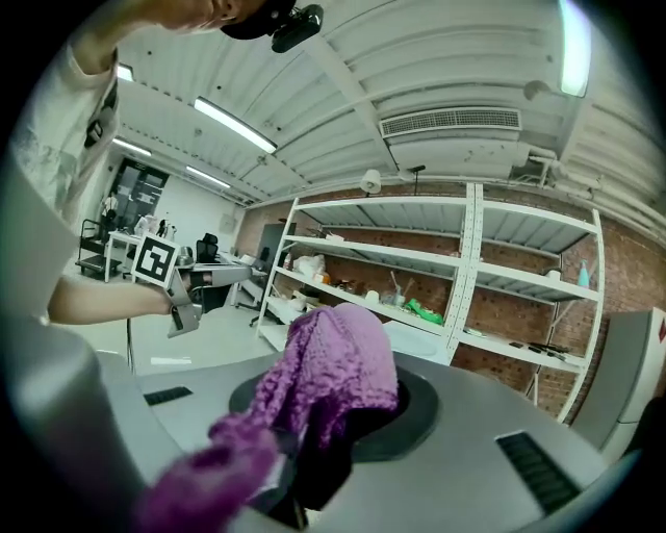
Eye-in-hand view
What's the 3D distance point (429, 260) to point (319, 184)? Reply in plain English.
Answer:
Somewhere around 259 cm.
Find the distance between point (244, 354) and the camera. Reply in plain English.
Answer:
I'd estimate 150 cm.
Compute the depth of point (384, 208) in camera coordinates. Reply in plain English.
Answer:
140 cm, roughly.
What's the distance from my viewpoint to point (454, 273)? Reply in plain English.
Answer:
It's roughly 114 cm from the lens.
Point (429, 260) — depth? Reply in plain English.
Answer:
I'd say 91 cm.
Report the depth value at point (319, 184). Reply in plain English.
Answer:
Point (319, 184) sits about 278 cm away.
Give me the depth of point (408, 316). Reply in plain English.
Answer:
The camera is 93 cm from point (408, 316).
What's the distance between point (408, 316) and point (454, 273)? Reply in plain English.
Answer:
roughly 62 cm
